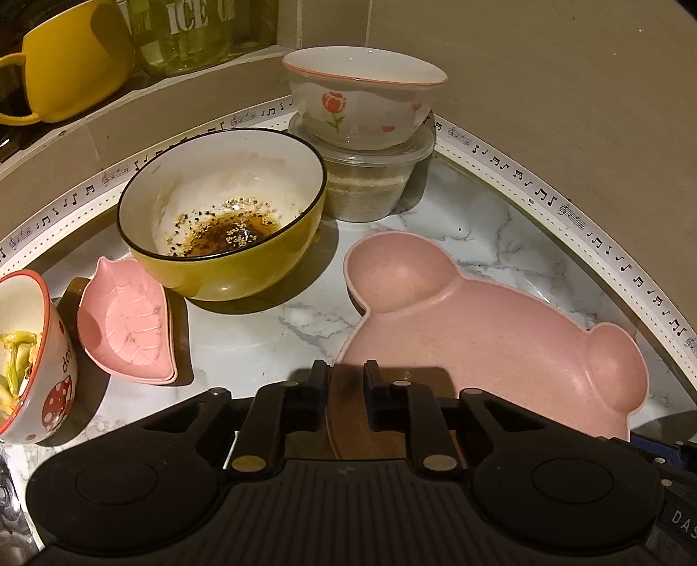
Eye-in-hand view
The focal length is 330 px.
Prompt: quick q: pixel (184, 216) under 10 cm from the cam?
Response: No.

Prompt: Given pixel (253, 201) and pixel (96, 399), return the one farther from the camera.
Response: pixel (253, 201)

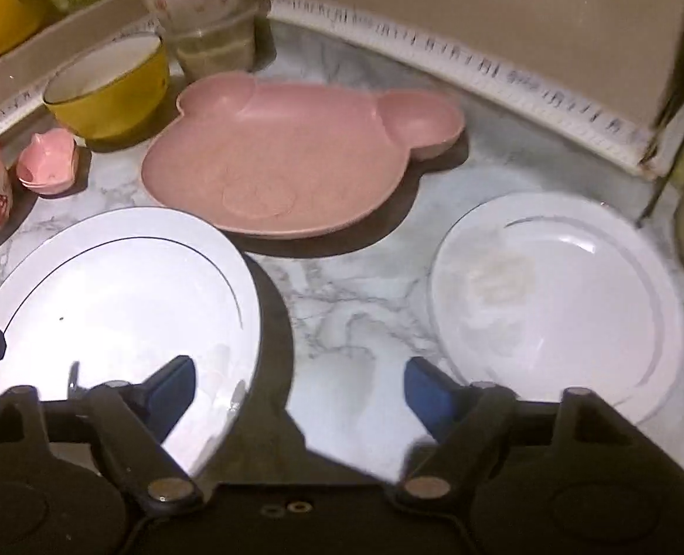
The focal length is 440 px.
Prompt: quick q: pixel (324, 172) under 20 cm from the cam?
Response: No.

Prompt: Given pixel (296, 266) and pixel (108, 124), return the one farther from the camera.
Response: pixel (108, 124)

